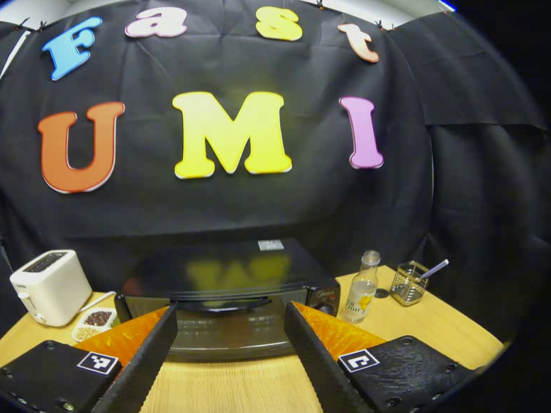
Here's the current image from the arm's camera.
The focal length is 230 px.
Range to the black electric oven at x=227, y=275, in cm? If it isn't there, say 'can't see it'.
Answer: 31.6
What depth does the camera see the spot at pixel x=311, y=323 at, in cm?
Answer: 11.5
Tell me by how much the spot at pixel x=206, y=179 is farther from the camera than the spot at pixel x=47, y=282. I need it in cm.
Answer: 31.2
Distance of the spot at pixel x=176, y=351 relative to the white toaster at x=51, y=285, in cm? If it isn't there, say 'can't see it'.
Answer: 33.4
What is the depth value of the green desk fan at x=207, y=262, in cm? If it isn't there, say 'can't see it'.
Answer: can't see it
